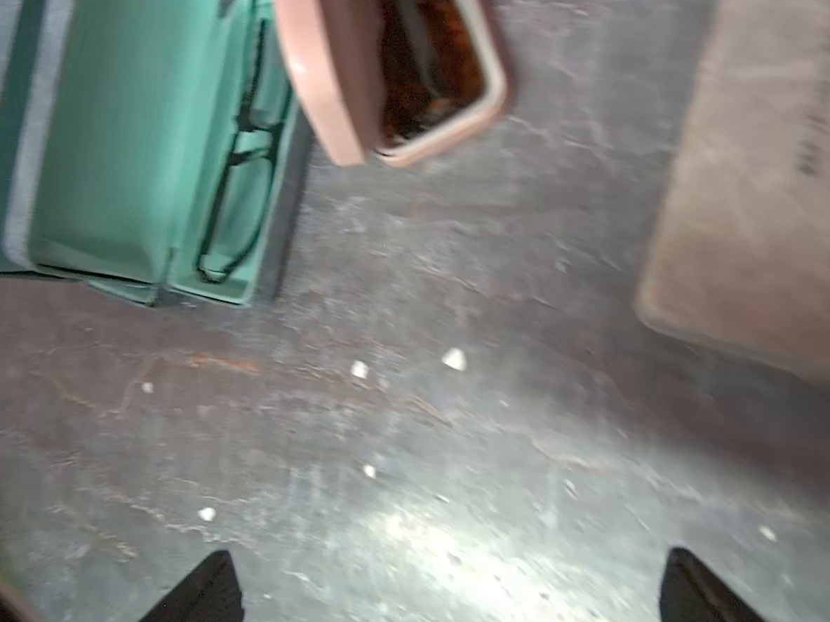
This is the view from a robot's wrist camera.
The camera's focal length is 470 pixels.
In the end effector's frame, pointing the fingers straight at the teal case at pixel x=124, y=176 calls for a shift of 0.160 m left and 0.041 m up.
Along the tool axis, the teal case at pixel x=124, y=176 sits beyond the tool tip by 0.172 m.
